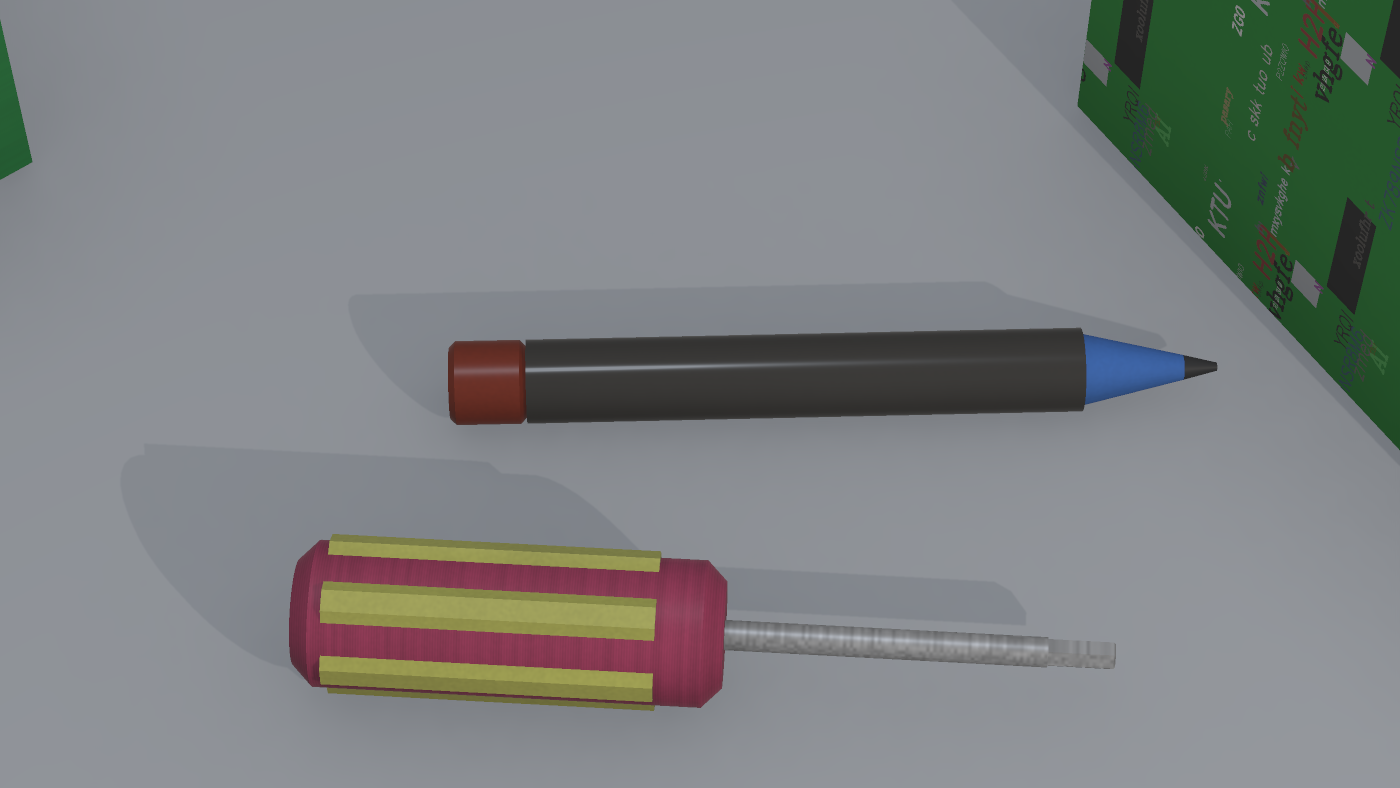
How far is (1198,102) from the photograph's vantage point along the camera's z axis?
0.593 m

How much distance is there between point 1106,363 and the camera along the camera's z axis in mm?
586

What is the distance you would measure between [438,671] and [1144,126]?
0.154m

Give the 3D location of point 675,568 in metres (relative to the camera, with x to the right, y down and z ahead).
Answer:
(-0.004, 0.026, 0.552)

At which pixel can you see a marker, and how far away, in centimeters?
(799, 375), 58.4 centimeters

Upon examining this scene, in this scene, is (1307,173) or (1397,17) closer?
(1397,17)

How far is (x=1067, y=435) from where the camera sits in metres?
0.592

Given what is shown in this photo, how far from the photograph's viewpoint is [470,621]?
54.6 cm

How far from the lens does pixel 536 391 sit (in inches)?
22.95

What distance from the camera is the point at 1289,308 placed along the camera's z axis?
59.9 centimetres

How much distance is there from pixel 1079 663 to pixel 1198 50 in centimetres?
10.1

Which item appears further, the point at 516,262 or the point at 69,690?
the point at 516,262

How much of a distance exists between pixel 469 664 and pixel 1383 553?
0.472ft

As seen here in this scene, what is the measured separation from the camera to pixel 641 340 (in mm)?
587

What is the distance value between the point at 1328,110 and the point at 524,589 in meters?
0.140

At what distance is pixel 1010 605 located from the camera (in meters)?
0.574

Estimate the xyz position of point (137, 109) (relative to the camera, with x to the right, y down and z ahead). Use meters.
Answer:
(-0.095, -0.048, 0.630)
